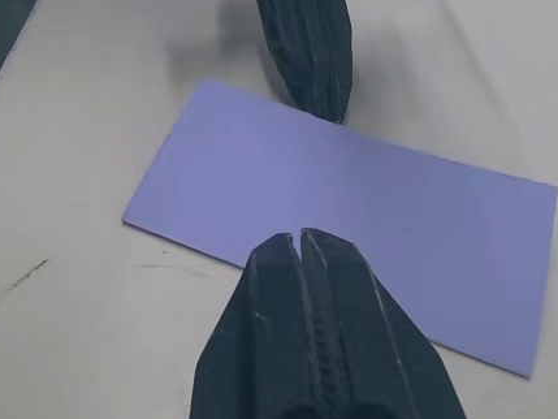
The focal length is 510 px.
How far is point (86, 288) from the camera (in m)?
0.17
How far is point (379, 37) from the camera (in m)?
0.25
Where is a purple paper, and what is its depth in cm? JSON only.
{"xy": [284, 158], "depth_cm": 19.5}
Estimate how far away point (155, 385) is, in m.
0.15
